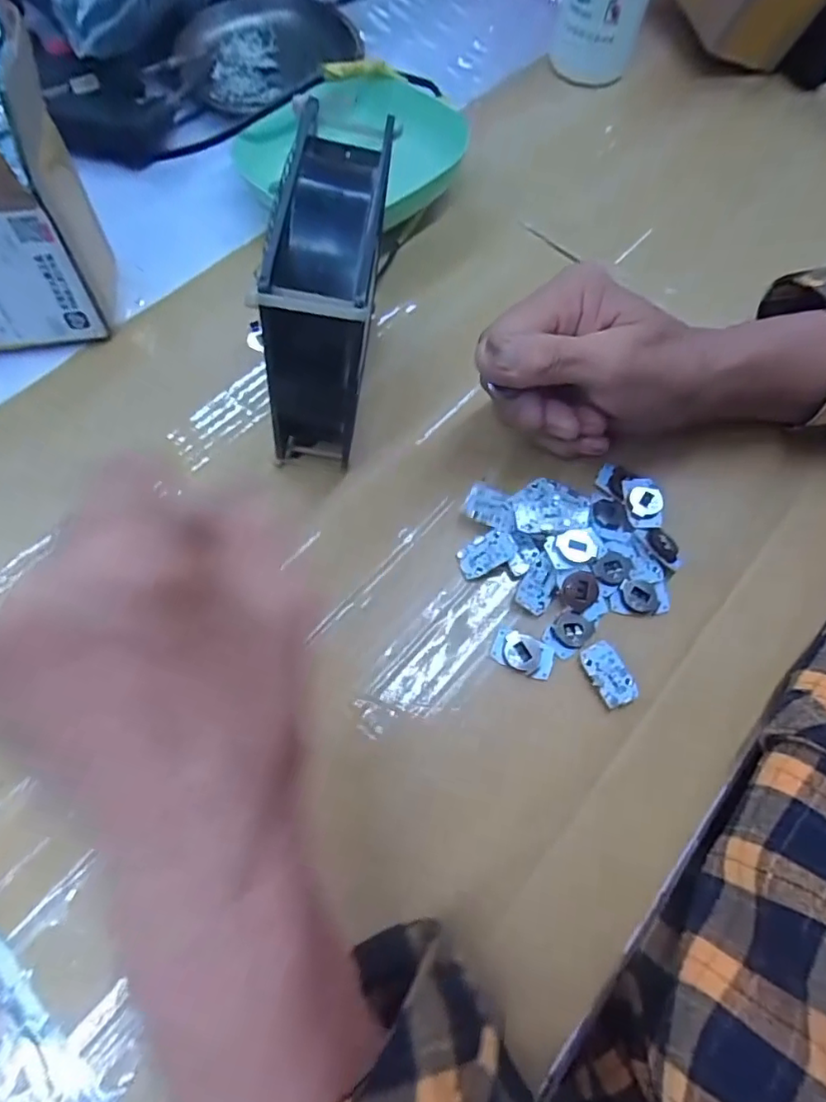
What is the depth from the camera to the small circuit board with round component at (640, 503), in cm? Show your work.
Edge pixels: (643, 478), (643, 529)
Actual size parallel to the image plane ≈ 2.8 cm
Size in pixels = 529 − 478 = 51 px
Focal length ≈ 560 px
Distance from the camera = focal length × actual size / size in pixels = 560 × 2.8 / 51 = 30.7 cm
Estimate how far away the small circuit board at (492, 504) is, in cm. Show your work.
Edge pixels: (465, 501), (515, 523)
Actual size parallel to the image plane ≈ 2.9 cm
Size in pixels = √((515 − 465)² + (523 − 501)²) = 55 px
Distance from the camera = focal length × actual size / size in pixels = 560 × 2.9 / 55 = 29.5 cm
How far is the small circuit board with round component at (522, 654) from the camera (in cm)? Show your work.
Edge pixels: (494, 640), (553, 666)
Actual size parallel to the image plane ≈ 3.1 cm
Size in pixels = √((553 − 494)² + (666 − 640)²) = 64 px
Distance from the camera = focal length × actual size / size in pixels = 560 × 3.1 / 64 = 27.1 cm
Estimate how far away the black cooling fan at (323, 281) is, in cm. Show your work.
Edge pixels: (319, 104), (276, 457)
Actual size parallel to the image plane ≈ 17.2 cm
Size in pixels = √((319 − 276)² + (457 − 104)²) = 356 px
Distance from the camera = focal length × actual size / size in pixels = 560 × 17.2 / 356 = 27.1 cm
